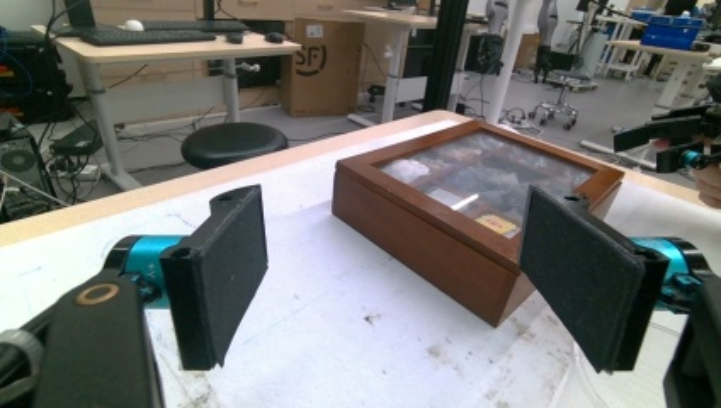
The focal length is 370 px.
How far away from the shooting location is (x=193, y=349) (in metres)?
0.072

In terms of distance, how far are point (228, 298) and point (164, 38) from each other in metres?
1.515

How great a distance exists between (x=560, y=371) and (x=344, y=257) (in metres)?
0.182

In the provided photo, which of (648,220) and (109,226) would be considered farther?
(648,220)

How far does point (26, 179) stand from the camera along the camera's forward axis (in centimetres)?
127.6

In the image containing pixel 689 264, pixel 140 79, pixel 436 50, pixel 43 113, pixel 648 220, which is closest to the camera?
pixel 689 264

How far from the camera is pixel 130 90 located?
59.61 inches

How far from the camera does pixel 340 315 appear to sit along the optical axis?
0.888 ft

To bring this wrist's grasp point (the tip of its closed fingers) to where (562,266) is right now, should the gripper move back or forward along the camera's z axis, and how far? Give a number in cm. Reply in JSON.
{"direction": "back", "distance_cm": 2.3}

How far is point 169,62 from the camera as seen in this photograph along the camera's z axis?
3.959 ft

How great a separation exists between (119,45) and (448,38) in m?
1.166

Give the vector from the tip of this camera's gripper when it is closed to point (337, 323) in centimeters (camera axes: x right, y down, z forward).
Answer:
(-2.6, 7.8, 15.1)

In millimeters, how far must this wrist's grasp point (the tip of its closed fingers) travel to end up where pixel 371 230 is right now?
234

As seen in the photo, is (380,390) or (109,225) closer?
(380,390)

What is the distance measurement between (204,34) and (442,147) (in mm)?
1337

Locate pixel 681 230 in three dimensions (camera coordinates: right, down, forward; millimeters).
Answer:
(380, 31, 434)

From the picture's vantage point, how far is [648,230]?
0.427 meters

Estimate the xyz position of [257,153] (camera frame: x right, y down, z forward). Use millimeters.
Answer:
(-297, -144, 1062)

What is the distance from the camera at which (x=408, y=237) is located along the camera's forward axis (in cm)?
31.2

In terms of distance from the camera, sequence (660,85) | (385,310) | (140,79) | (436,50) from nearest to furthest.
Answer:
(385,310) < (436,50) < (140,79) < (660,85)

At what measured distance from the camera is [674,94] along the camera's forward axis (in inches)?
94.07

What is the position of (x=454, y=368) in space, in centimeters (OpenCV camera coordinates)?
(6.2, 10.8, 24.2)

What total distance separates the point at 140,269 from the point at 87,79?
169.2 cm

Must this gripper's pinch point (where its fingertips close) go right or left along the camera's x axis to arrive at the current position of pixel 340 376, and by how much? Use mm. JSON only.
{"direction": "left", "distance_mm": 22}

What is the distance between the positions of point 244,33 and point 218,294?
1.837 m

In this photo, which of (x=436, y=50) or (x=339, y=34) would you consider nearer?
(x=436, y=50)

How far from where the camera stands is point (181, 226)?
0.344 m
